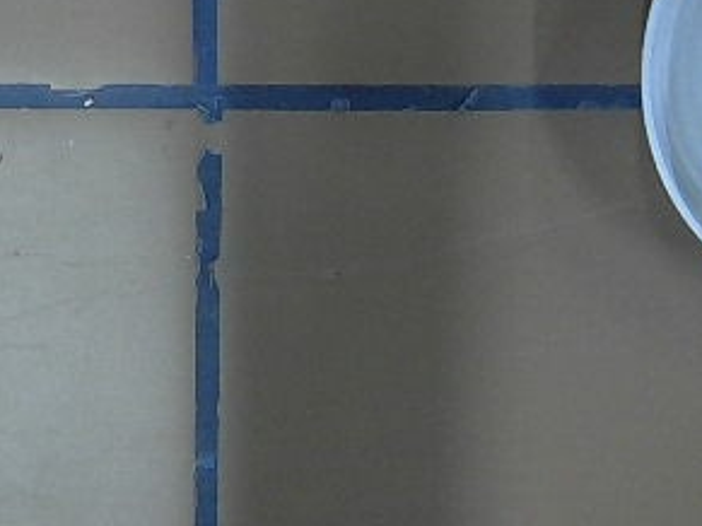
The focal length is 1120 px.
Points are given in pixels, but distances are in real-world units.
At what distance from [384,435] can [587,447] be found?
8.7 centimetres

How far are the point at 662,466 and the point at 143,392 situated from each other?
0.226 metres

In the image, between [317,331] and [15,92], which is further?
[317,331]

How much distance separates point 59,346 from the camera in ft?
1.510

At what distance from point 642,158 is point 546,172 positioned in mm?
40

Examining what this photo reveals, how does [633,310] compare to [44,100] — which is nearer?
[44,100]

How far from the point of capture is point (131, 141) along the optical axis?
44.4cm

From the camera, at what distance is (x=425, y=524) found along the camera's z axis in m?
0.502

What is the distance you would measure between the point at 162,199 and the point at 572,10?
18.0 centimetres

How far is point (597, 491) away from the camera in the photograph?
0.509 m

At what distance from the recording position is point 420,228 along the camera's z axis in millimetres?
470

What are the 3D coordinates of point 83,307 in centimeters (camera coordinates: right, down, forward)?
(-11.1, 1.9, 45.8)

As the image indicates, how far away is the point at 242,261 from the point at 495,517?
6.28 inches

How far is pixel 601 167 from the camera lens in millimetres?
474

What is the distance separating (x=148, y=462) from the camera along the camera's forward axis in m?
0.478

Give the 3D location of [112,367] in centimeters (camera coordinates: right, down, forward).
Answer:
(-10.0, 4.5, 46.6)

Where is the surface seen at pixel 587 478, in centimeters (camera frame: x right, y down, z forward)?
(10.0, 9.3, 50.7)

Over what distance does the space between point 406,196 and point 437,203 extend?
0.013 m

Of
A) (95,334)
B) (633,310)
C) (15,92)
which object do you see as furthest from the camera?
(633,310)

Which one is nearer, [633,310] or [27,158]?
[27,158]

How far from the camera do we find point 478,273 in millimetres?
478

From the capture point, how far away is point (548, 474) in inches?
19.85

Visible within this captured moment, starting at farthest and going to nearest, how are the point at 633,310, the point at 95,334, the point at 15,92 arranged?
the point at 633,310 > the point at 95,334 > the point at 15,92
